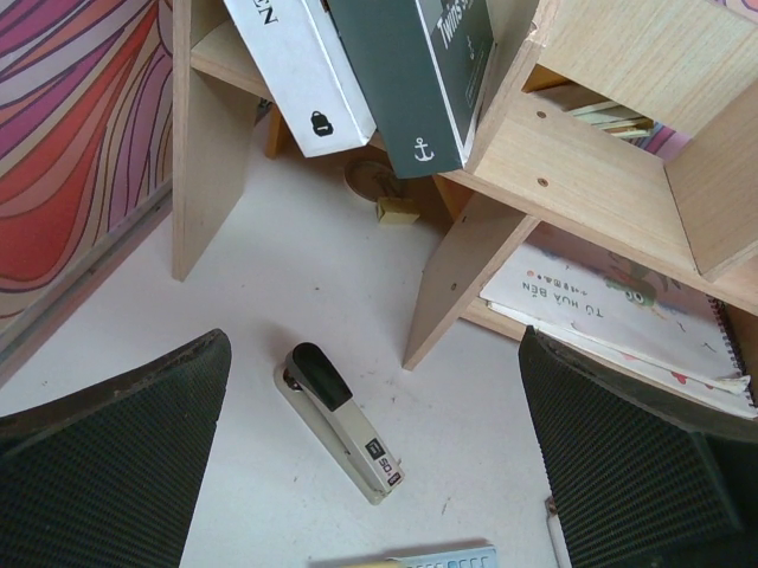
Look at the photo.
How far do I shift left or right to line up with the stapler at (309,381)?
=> 57 millimetres to the left
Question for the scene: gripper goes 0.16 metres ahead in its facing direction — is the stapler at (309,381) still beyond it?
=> nope
